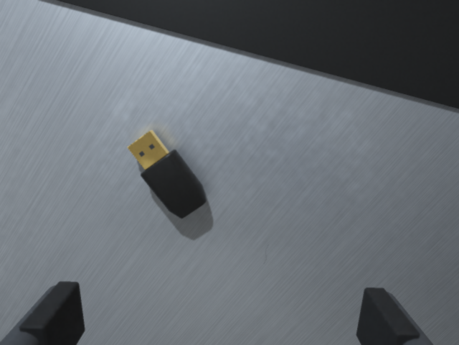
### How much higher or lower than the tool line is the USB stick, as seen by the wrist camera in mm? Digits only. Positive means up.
34

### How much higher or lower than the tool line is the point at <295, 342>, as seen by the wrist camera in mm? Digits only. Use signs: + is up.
-61

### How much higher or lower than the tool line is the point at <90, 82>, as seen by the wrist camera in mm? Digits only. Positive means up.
71

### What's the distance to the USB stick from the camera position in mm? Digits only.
120

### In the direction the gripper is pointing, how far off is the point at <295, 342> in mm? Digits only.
45

